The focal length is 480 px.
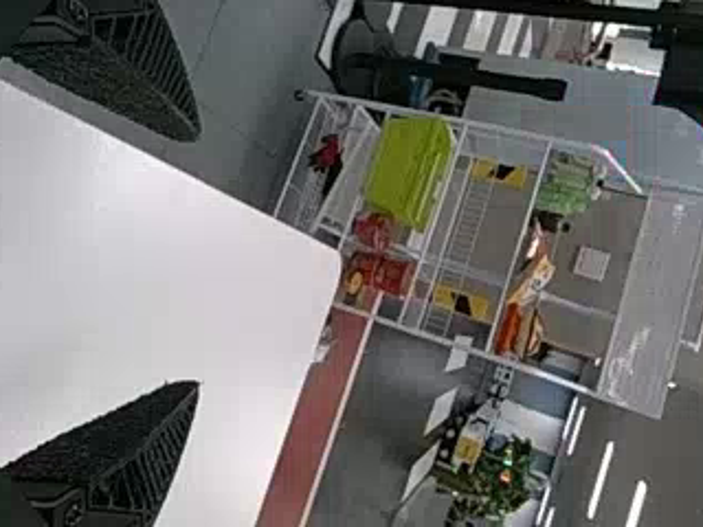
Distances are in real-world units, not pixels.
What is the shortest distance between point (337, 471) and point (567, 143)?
9.663 feet

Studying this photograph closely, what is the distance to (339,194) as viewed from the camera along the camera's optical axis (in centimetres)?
199.4

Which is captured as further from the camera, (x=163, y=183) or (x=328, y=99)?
(x=328, y=99)

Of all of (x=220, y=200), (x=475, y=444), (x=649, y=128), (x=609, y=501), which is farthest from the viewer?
(x=475, y=444)

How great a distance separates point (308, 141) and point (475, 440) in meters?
8.186

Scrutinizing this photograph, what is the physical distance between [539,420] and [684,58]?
921.5cm

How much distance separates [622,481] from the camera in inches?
242.07

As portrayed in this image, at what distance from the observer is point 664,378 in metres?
1.417

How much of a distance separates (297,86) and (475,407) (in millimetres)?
9057

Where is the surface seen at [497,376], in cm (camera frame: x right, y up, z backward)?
(305.1, -236.0, -970.8)

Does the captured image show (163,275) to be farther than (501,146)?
No

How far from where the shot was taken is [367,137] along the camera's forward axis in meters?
2.020

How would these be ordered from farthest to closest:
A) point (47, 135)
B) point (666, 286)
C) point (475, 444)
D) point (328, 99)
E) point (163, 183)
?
point (475, 444)
point (328, 99)
point (666, 286)
point (163, 183)
point (47, 135)

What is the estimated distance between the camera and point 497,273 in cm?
203.6

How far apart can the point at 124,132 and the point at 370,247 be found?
78.1 cm

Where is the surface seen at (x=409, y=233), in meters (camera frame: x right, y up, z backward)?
(0.234, 0.118, -1.881)

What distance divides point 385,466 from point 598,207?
148.78 inches

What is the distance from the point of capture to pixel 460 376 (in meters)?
8.007

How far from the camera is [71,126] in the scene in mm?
246

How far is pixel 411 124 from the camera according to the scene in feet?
5.137

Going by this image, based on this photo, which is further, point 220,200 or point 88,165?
point 220,200

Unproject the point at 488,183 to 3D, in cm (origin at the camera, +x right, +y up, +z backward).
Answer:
(65.4, 38.2, -221.6)

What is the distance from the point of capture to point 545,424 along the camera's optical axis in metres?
9.234
